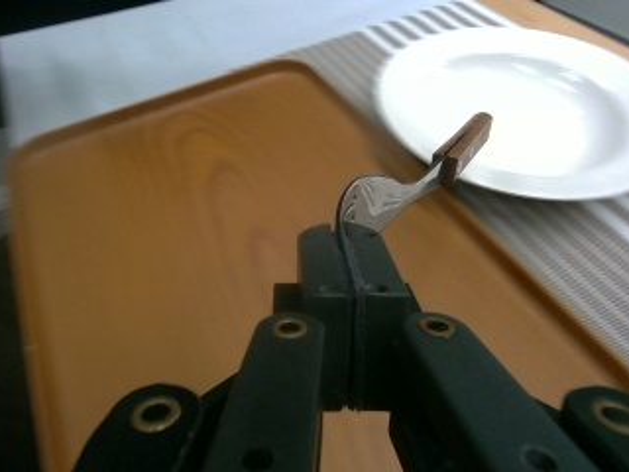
Looking through the camera, the white plate at pixel (559, 109) is about 0.347 meters away.
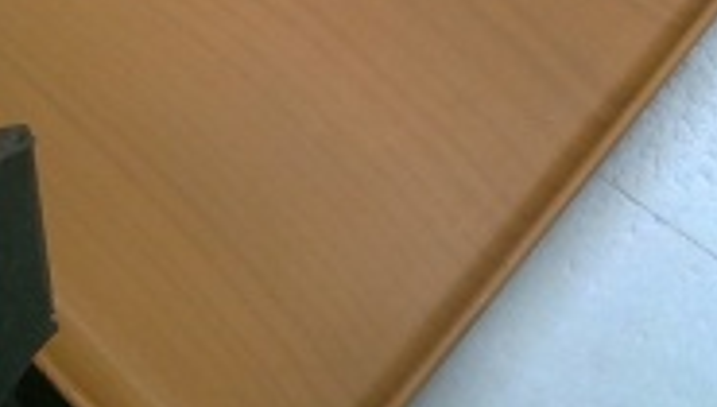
Looking through the camera, the spot at (370, 304) is about 0.179 meters away.
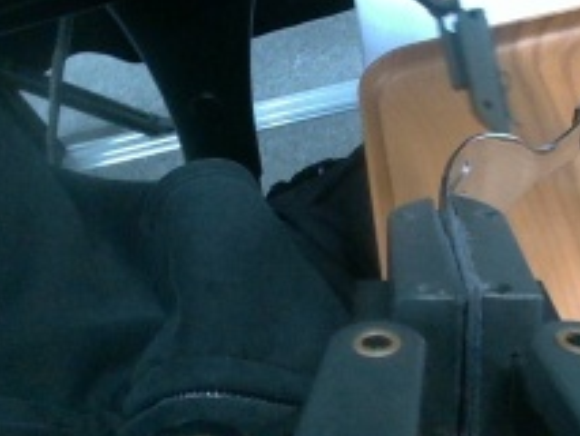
Looking through the camera, the spot at (336, 262) is about 0.340 meters away.
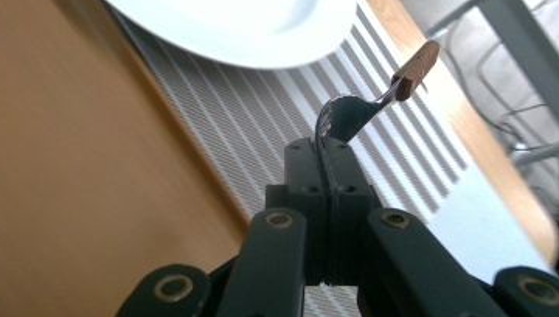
Looking through the camera, the spot at (432, 221) is about 0.268 meters away.
